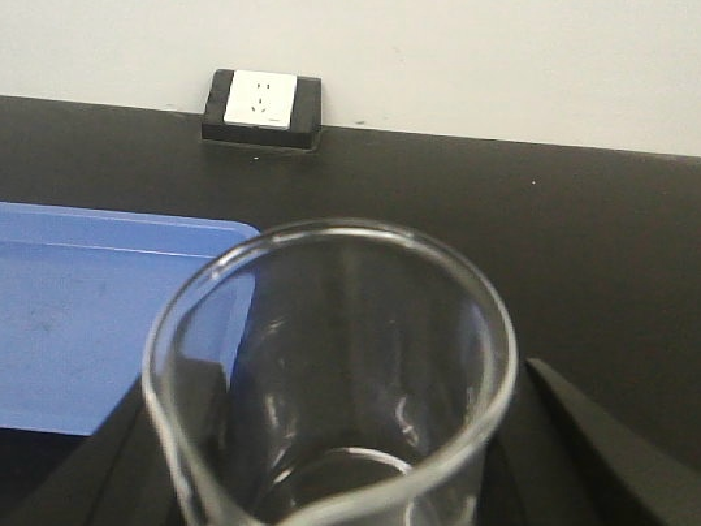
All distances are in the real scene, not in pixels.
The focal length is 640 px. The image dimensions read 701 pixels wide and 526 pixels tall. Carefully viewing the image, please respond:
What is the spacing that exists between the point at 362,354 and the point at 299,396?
1.5cm

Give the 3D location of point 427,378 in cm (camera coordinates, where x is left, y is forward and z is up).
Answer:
(-1.4, 12.2, -2.2)

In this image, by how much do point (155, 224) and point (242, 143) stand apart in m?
0.265

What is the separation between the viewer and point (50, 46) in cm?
88.8

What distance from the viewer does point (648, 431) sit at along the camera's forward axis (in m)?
0.471

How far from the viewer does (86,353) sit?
49.8 cm

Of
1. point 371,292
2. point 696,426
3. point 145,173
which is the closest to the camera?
point 371,292

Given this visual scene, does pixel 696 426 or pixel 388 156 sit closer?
pixel 696 426

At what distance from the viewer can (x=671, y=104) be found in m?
0.860

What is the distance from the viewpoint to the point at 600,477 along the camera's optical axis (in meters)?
0.083

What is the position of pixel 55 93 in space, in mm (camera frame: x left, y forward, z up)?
(429, 926, 247)

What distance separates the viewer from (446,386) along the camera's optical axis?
0.118 meters

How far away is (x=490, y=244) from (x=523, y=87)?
0.305m

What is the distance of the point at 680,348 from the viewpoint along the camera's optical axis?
21.67 inches

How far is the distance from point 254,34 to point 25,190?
356 millimetres

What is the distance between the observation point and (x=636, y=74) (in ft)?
2.760

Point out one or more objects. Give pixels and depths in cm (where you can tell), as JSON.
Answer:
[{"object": "beaker", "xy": [316, 336]}, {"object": "table", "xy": [630, 244], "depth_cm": 68.4}, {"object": "blue tray", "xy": [46, 323], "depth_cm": 52.2}, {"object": "white wall socket", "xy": [262, 103], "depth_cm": 84.6}, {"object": "pale wall", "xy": [448, 25], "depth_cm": 82.7}]

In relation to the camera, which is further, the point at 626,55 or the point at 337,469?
the point at 626,55
